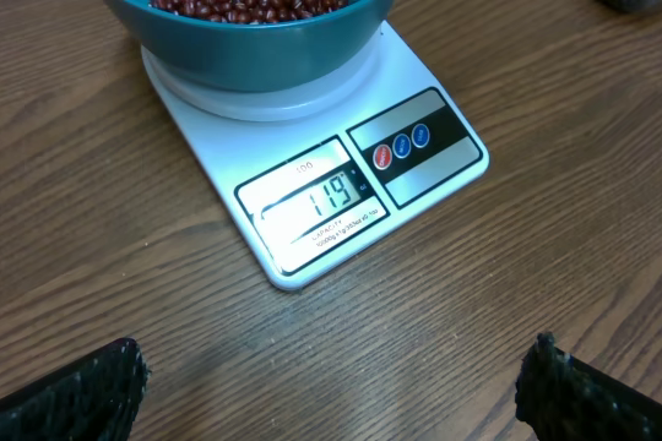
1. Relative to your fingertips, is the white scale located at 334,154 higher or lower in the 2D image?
higher
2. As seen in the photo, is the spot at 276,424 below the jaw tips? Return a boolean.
true
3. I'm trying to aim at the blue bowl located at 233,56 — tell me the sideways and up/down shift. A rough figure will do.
4 cm to the left; 6 cm up
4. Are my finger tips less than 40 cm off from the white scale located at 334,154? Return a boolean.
true
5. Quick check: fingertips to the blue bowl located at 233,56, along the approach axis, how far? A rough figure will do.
11 cm
